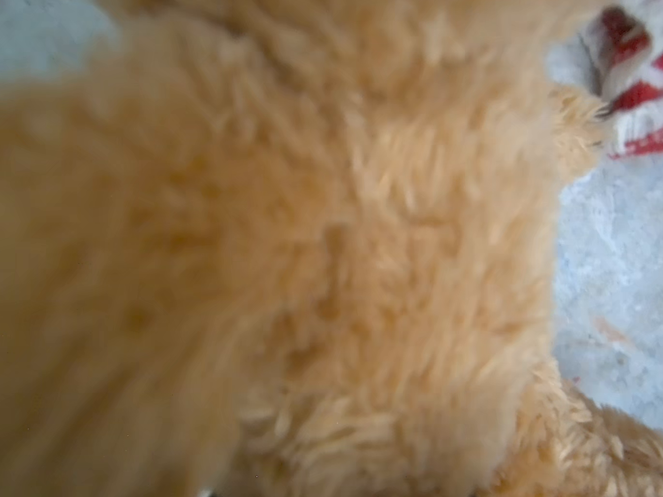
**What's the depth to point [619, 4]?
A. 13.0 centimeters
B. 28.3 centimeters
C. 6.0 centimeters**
A.

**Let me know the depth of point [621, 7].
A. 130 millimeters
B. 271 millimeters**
A.

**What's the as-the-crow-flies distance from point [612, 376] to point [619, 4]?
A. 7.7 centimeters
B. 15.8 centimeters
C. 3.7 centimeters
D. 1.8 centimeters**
B.

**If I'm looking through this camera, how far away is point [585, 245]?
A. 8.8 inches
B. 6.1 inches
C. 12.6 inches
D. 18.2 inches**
B.

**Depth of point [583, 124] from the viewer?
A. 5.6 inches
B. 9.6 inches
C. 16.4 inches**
A.

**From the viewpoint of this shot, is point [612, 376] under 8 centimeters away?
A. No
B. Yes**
A.

